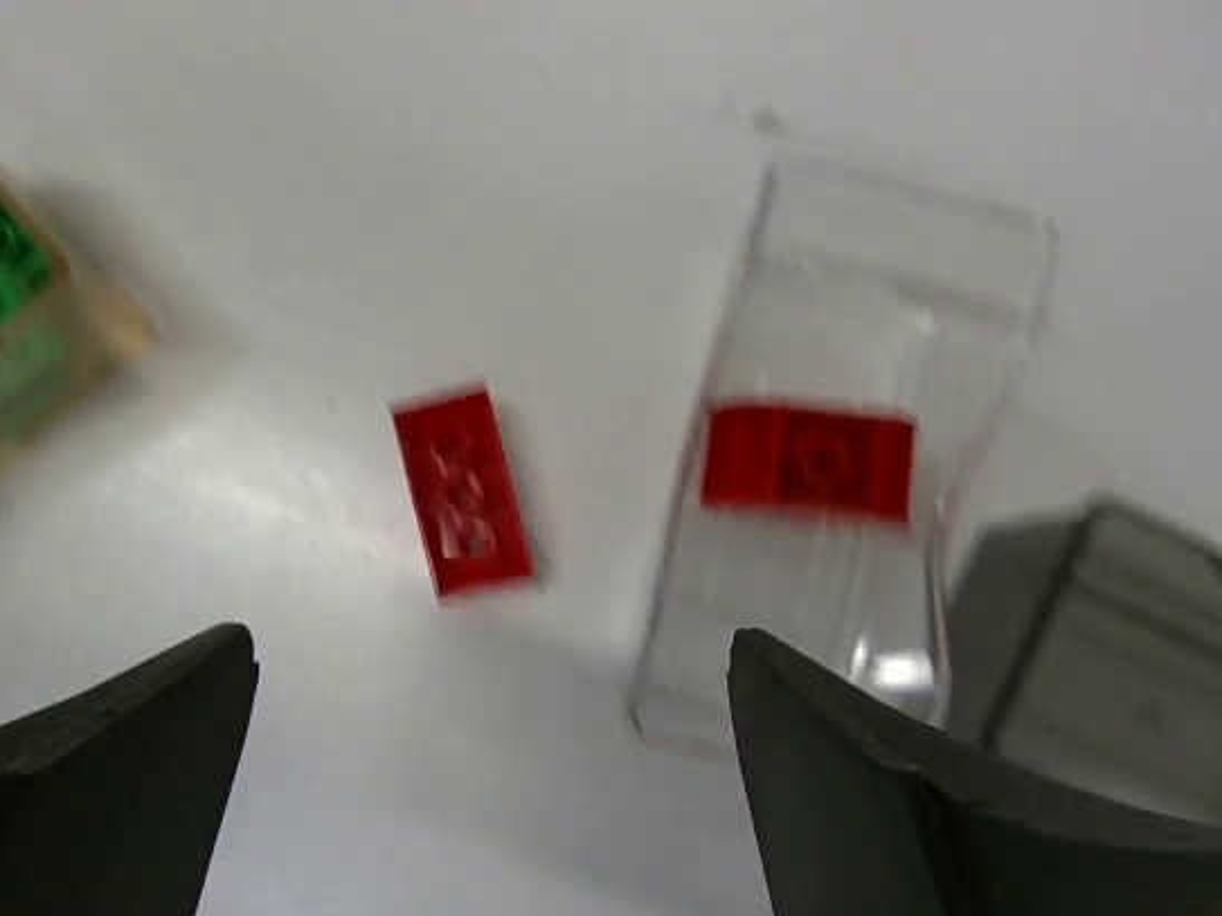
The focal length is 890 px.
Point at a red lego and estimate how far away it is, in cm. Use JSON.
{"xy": [453, 460], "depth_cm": 27.8}
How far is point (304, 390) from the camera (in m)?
0.30
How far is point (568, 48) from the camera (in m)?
0.30
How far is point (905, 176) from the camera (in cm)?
29.6
